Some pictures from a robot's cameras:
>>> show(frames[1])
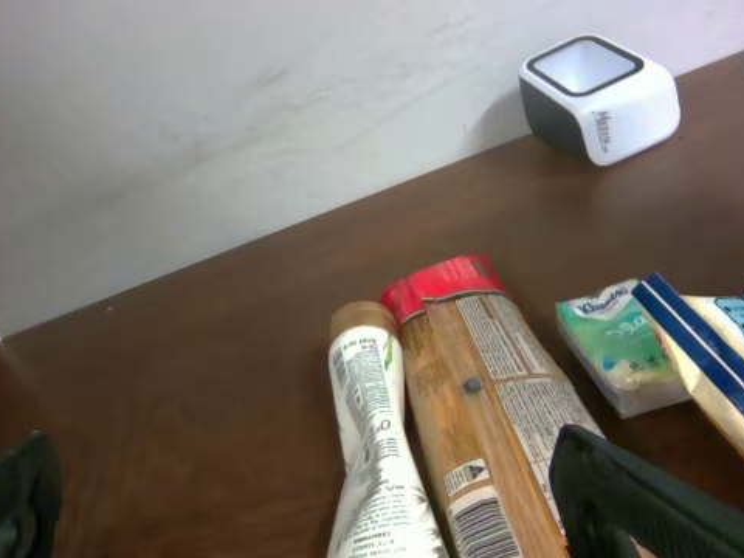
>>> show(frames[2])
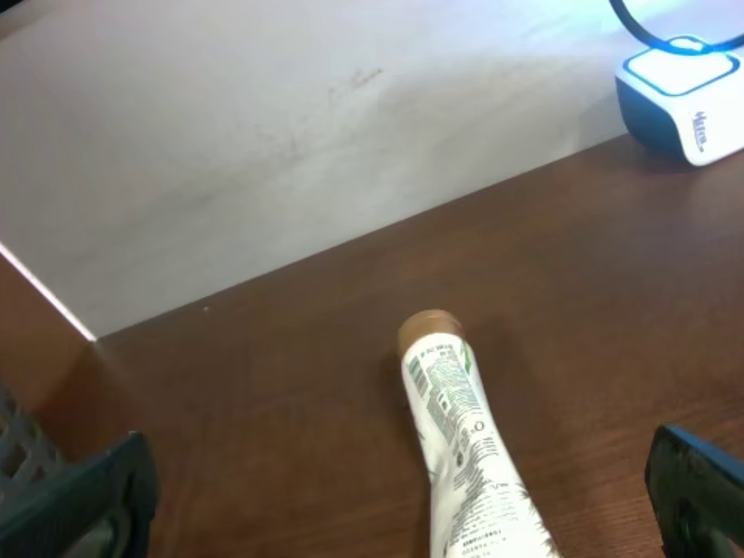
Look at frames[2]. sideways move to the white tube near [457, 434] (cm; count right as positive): 2.8
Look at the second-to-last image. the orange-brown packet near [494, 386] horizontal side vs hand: right
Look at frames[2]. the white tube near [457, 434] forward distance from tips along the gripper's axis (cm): 13.1
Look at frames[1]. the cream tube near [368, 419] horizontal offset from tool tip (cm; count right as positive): 3.1
